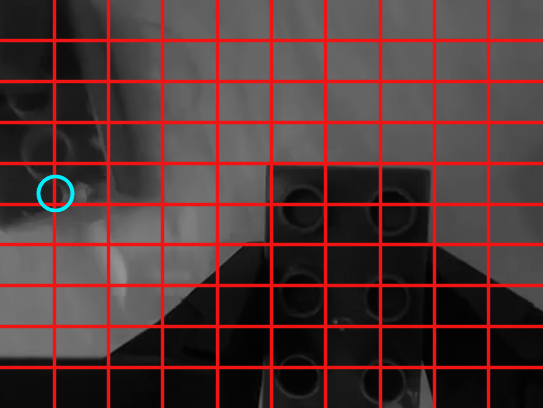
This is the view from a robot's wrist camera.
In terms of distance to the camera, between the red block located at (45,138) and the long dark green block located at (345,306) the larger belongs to the red block.
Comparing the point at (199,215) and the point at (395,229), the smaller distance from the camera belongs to the point at (395,229).
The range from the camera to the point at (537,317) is 0.070 m.
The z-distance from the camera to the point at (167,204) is 0.147 m.
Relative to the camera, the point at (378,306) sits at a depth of 0.090 m.
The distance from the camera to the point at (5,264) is 0.147 m.
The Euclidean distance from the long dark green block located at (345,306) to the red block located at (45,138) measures 0.086 m.
